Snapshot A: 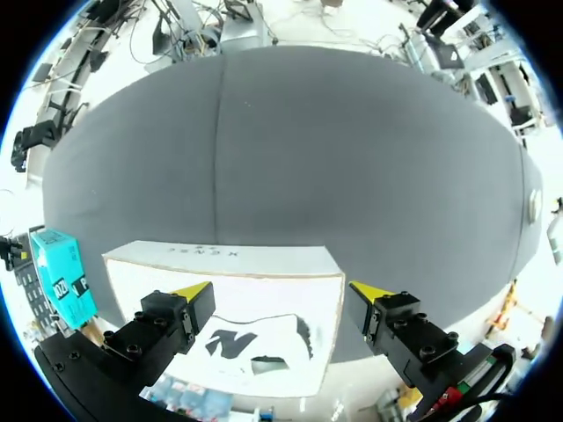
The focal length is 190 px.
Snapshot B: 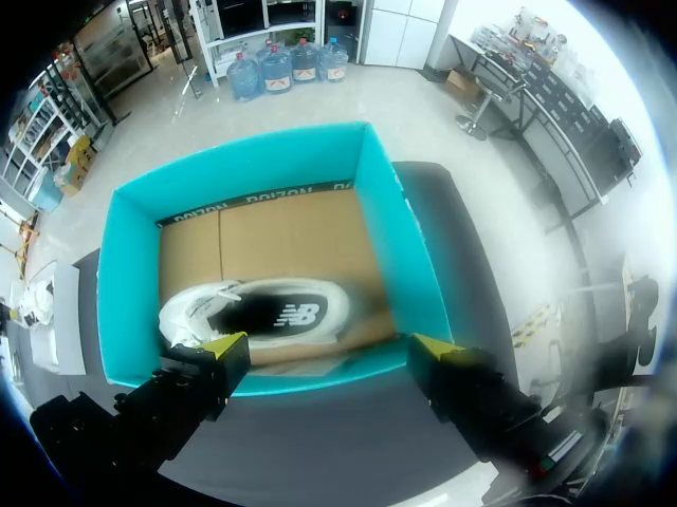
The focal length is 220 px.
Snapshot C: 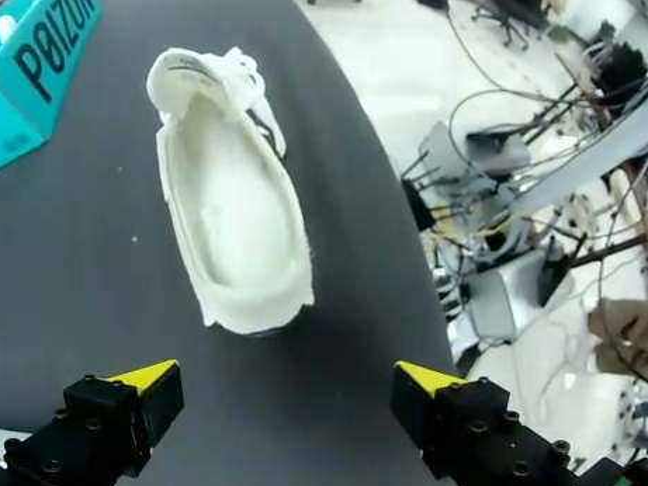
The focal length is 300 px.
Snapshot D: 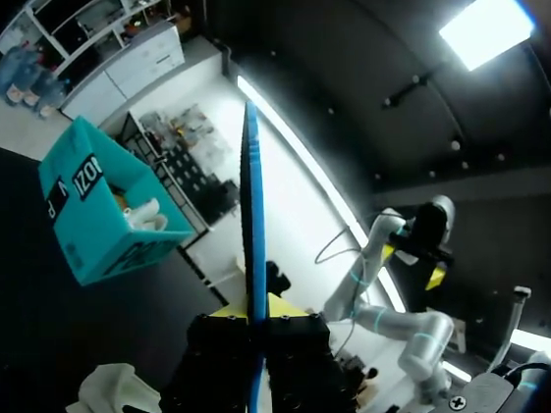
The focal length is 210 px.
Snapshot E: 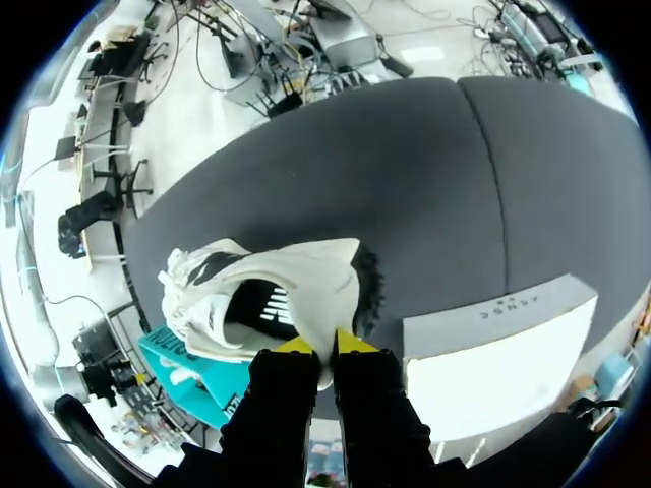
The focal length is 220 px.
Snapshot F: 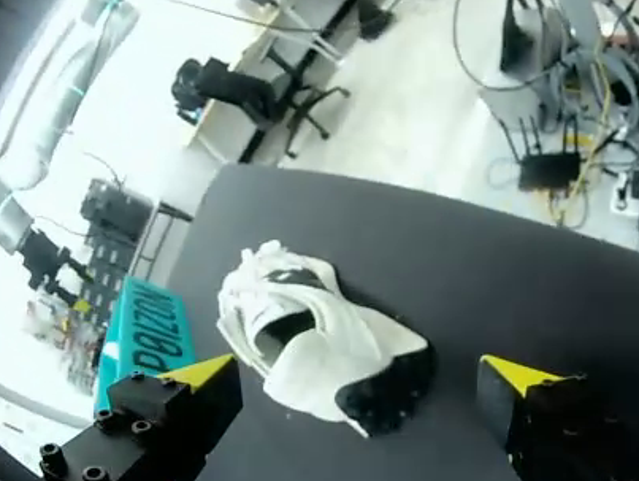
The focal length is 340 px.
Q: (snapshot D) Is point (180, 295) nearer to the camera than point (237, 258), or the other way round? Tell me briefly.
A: I'd say point (180, 295).
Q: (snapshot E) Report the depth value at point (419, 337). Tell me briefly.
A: Point (419, 337) sits about 27.2 centimetres away.
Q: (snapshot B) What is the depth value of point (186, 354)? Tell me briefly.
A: 6.8 centimetres, roughly.
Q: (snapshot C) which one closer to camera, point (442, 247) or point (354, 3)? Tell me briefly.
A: The closer one is point (442, 247).
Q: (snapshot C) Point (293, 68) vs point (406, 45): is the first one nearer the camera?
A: yes
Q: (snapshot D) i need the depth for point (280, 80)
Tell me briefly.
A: Somewhere near 319.8 centimetres.
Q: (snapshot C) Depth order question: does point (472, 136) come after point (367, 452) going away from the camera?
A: yes
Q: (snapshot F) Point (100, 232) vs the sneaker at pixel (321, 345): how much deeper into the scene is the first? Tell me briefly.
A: 226.2 centimetres, approximately.
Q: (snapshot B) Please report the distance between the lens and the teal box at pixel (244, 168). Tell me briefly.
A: Approximately 28.8 centimetres.
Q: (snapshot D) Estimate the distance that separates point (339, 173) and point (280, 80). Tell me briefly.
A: 191.8 centimetres
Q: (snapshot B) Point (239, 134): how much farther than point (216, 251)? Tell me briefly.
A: Approximately 109.2 centimetres.
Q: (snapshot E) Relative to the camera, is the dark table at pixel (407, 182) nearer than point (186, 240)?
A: yes
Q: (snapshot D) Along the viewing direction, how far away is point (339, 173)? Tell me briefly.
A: 327.7 centimetres or so.
